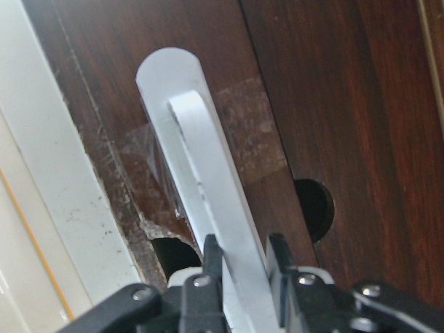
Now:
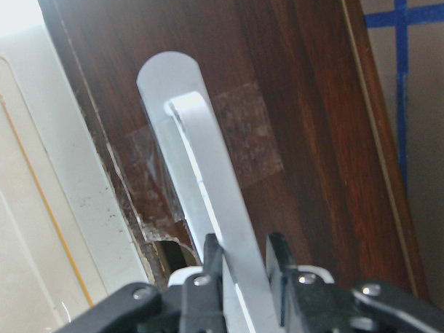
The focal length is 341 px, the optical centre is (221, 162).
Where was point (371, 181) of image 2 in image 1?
[436, 187]
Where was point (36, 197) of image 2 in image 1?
[9, 209]
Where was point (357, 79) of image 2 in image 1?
[425, 55]
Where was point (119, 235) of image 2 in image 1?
[117, 257]
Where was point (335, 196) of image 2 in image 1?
[391, 205]
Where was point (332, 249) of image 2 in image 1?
[384, 271]
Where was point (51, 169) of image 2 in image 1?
[27, 174]
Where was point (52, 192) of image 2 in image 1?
[29, 203]
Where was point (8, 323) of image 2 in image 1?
out of view
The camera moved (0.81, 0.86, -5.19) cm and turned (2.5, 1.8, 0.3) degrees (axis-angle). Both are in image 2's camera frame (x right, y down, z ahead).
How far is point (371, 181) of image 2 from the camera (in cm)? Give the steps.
Match in image 1: (436, 187)
Lens distortion: small
Corrected for the turn = (436, 187) rotated by (-2.5, -1.8, -0.3) degrees = (422, 200)
Shift in x = 422 - 371 = 51 px
Pixels from centre = 422 - 221 = 201 px
Depth = (focal length * move right - pixels from centre * move ahead) / shift = (341 * 0.81 - 201 * (-5.19)) / 51 = (276.21 - (-1043.19)) / 51 = 1319.4 / 51 = 25.9 cm
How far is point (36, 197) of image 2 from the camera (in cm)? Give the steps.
Match in image 1: (9, 209)
Lens distortion: small
Corrected for the turn = (9, 209) rotated by (-2.5, -1.8, -0.3) degrees = (-7, 227)
Shift in x = -7 - 36 = -43 px
Pixels from centre = -7 - 221 = -228 px
Depth = (focal length * move right - pixels from centre * move ahead) / shift = (341 * 0.81 - (-228) * (-5.19)) / (-43) = (276.21 - 1183.32) / (-43) = -907.11 / (-43) = 21.1 cm
